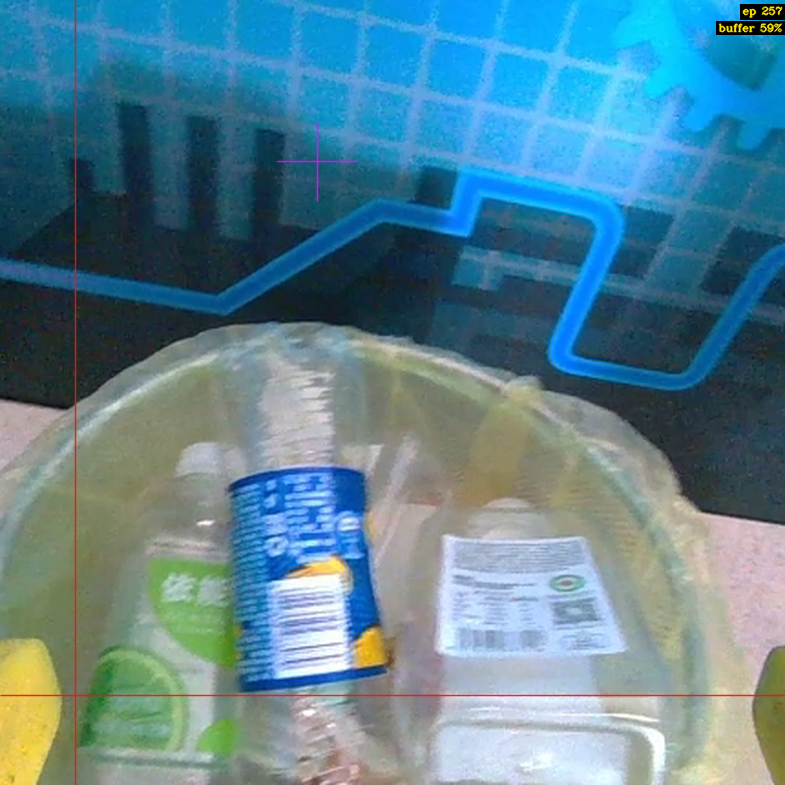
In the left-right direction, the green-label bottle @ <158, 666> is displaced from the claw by 0.092 meters to the left.
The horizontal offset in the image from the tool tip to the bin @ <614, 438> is 0.097 meters to the right.
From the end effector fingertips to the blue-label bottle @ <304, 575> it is 0.164 meters.
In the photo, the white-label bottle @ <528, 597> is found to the right of the gripper.
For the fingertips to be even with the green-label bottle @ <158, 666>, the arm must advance 0.124 meters.
